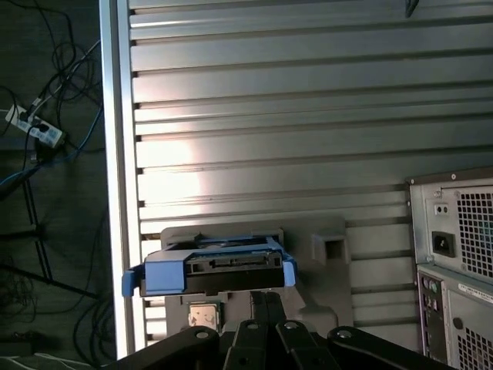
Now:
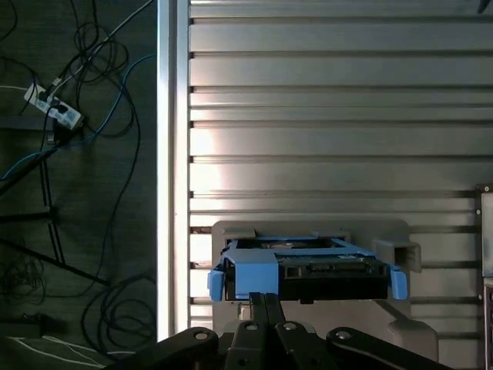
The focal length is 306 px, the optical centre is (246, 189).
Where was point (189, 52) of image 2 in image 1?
[131, 72]
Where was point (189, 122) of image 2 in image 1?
[136, 136]
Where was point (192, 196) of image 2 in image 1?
[142, 205]
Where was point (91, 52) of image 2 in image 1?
[69, 71]
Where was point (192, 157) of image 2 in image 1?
[141, 169]
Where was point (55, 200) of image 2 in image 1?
[41, 217]
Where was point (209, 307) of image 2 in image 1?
[163, 308]
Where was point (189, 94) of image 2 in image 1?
[134, 110]
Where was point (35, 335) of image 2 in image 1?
[27, 353]
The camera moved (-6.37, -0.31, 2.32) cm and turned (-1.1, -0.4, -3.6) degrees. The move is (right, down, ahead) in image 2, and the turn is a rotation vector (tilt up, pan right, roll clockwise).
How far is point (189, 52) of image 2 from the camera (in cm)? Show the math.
Same point in image 1: (131, 72)
Lens distortion: small
Without the rotation = (131, 72) rotated by (1.1, 0.4, 3.6) degrees = (140, 59)
Disparity in x = 140 - 189 = -49 px
Pixels from centre = 140 - 246 = -106 px
Depth = (focal length * move right - pixels from centre * move ahead) / disparity = (306 * (-6.37) - (-106) * 2.32) / (-49) = (-1949.22 - (-245.92)) / (-49) = -1703.3 / (-49) = 34.8 cm
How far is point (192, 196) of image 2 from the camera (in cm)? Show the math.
Same point in image 1: (142, 205)
Lens distortion: small
Without the rotation = (142, 205) rotated by (1.1, 0.4, 3.6) degrees = (144, 193)
Disparity in x = 144 - 192 = -48 px
Pixels from centre = 144 - 246 = -102 px
Depth = (focal length * move right - pixels from centre * move ahead) / disparity = (306 * (-6.37) - (-102) * 2.32) / (-48) = (-1949.22 - (-236.64)) / (-48) = -1712.58 / (-48) = 35.7 cm
